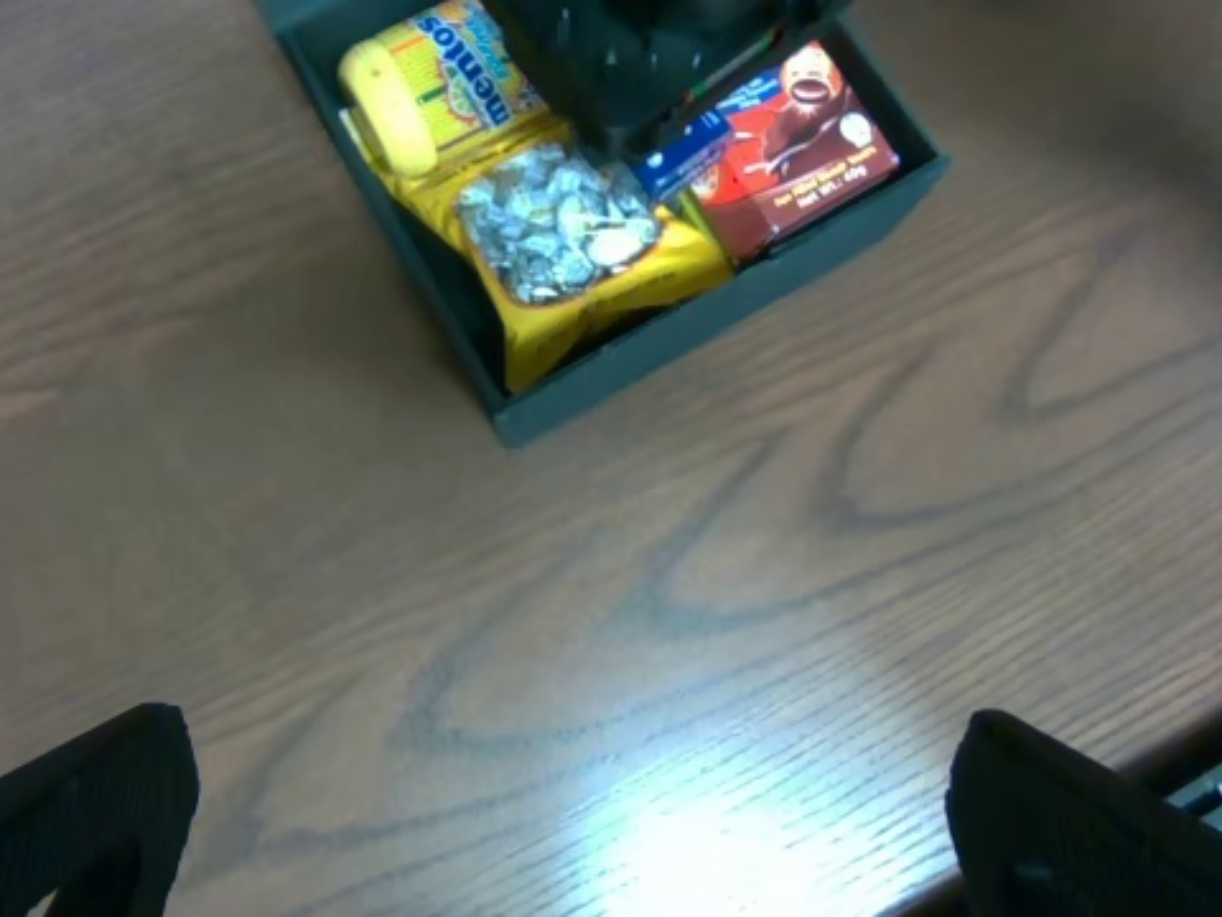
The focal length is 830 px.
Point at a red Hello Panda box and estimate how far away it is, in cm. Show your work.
Position in the image: (808, 154)
Edge pixels: (700, 203), (859, 103)
Size in pixels = √((859 - 700)² + (203 - 103)²) = 188 px
Actual size ≈ 7.0 cm
Distance from the camera = focal length × actual size / size in pixels = 830 × 7.0 / 188 = 30.9 cm
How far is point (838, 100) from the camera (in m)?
0.32
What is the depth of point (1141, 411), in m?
0.38
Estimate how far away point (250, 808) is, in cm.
35.3
